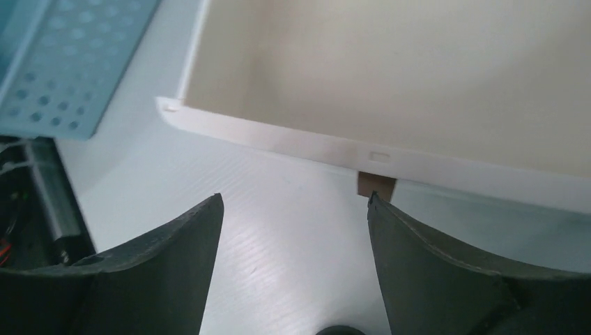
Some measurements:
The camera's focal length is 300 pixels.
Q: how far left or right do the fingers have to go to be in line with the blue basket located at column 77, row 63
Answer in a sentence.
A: The side-to-side move that centers the gripper on the blue basket located at column 77, row 63 is 184 millimeters to the left.
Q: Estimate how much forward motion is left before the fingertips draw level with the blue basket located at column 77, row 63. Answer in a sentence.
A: Depth-wise, along the approach, the blue basket located at column 77, row 63 lies in front of the fingers by 144 millimeters.
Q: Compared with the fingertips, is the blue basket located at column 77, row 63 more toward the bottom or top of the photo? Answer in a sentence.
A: The blue basket located at column 77, row 63 is closer to the top edge than the fingertips.
